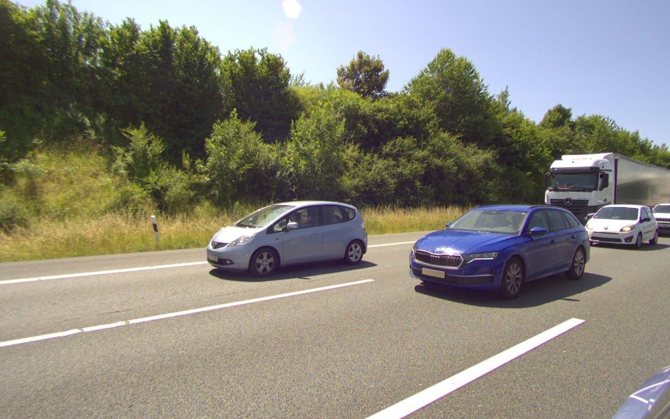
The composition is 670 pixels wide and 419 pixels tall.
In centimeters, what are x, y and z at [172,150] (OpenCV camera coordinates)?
(-899, -313, 2140)

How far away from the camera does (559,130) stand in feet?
167

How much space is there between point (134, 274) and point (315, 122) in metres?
14.3

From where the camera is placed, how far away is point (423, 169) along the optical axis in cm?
2707

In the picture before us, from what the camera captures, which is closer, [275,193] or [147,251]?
[147,251]

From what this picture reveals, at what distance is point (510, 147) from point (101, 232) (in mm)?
34787

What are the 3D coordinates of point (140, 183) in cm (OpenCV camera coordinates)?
(-818, -102, 1623)

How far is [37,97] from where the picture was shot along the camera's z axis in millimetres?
19595

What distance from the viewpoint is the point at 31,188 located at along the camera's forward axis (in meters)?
14.9

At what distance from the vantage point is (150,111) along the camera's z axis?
20.9 meters

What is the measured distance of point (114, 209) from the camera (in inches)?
567

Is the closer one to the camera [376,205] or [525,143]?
[376,205]

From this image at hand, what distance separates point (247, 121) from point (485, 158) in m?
18.1

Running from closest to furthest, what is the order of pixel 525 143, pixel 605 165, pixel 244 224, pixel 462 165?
pixel 244 224, pixel 605 165, pixel 462 165, pixel 525 143

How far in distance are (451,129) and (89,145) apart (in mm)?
29389

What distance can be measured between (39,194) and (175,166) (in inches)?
266

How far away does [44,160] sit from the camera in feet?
54.6

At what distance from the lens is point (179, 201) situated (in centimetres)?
1682

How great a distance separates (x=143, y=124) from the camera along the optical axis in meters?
21.3

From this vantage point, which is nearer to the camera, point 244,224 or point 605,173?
point 244,224

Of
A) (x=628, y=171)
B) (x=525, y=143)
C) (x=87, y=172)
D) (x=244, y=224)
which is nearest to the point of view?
(x=244, y=224)

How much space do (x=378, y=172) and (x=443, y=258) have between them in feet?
60.0

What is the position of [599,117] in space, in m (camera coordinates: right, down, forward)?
(41.99, -14.08, 62.30)
